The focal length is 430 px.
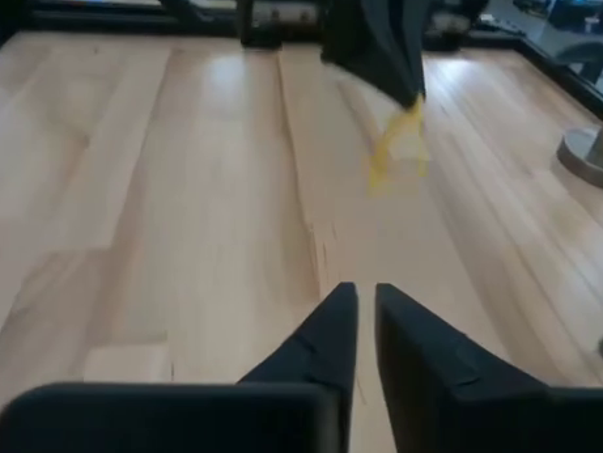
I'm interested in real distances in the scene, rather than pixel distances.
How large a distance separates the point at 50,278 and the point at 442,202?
0.296 metres

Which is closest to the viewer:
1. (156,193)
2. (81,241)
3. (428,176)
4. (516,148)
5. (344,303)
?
(344,303)

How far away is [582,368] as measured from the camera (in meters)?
0.235

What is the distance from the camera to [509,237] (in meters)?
0.326

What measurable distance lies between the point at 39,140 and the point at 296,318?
0.298m

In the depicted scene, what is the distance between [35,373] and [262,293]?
126mm

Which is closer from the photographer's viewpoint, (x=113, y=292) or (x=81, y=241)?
(x=113, y=292)

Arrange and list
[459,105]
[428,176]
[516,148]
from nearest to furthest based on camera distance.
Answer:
[428,176] → [516,148] → [459,105]

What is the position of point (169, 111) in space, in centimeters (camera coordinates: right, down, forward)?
(-13.5, -11.8, 44.4)

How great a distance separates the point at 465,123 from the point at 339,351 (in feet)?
1.500

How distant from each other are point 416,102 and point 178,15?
452 mm

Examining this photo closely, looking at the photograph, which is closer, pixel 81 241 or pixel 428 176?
pixel 81 241

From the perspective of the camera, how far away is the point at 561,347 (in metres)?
0.246

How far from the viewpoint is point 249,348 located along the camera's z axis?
24.1 centimetres

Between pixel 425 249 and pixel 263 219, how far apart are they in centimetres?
12.5

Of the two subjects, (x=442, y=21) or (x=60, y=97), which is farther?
(x=60, y=97)

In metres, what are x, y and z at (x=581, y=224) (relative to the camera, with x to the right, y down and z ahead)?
(0.241, -0.002, 0.345)

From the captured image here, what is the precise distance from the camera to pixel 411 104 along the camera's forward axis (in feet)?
0.863

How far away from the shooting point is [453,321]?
0.259m

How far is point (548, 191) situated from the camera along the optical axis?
377 mm

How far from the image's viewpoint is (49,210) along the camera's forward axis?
325 mm

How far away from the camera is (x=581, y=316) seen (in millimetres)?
266

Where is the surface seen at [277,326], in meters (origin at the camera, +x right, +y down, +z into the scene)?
(-0.014, 0.060, 0.253)
